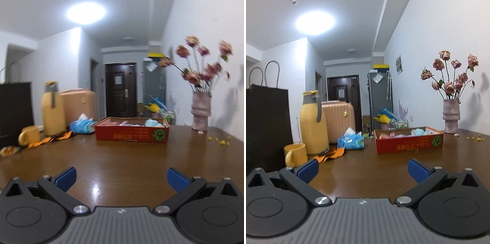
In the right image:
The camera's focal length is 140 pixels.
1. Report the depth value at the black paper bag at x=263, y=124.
385 mm
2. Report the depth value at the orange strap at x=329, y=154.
629 mm
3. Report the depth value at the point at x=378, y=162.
522 mm
